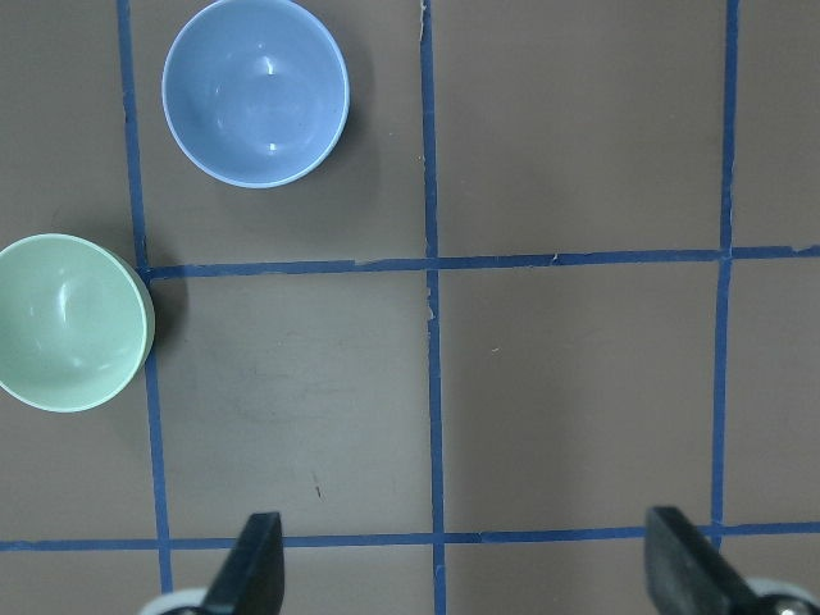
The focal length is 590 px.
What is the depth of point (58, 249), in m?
0.452
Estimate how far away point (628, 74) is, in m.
0.469
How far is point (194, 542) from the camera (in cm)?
51.8
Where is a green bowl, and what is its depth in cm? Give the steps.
Pixel: (74, 306)
Edge pixels: (77, 237), (77, 410)
Span in pixels = 410 - 237 = 173 px
Real span ≈ 13.1 cm
Depth = focal length * real span / span in pixels = 590 * 13.1 / 173 = 44.7 cm
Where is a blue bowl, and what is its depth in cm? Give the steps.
Pixel: (254, 76)
Edge pixels: (162, 94), (349, 94)
Span in pixels = 349 - 162 = 187 px
Real span ≈ 13.4 cm
Depth = focal length * real span / span in pixels = 590 * 13.4 / 187 = 42.3 cm
